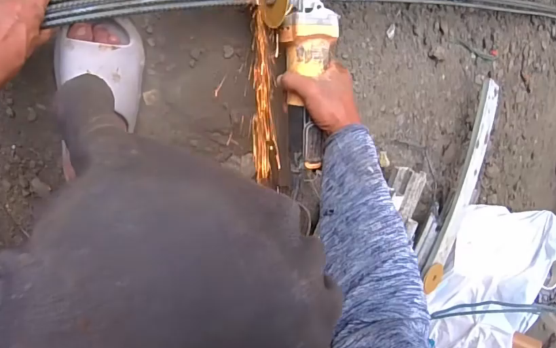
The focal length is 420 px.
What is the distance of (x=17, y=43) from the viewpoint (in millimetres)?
354

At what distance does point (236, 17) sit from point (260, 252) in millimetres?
543

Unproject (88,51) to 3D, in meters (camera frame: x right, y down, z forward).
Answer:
(-0.231, -0.155, 0.466)

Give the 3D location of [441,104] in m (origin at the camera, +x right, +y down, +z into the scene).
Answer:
(0.385, -0.153, 0.910)

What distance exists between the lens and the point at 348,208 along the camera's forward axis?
1.610 ft

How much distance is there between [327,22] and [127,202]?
45.2cm

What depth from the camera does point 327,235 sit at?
0.510 metres

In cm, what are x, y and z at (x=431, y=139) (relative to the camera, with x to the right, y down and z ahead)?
(36.3, -7.7, 92.7)

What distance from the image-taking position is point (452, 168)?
100.6cm

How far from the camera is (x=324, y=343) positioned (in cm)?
12.1

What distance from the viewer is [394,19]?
0.750 meters

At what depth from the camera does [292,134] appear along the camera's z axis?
0.565 meters

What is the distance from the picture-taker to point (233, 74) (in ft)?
2.000

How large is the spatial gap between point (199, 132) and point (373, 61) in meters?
0.365

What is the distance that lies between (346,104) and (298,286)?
42.7cm

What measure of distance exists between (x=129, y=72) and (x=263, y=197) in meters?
0.438

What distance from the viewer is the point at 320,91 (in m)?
0.507
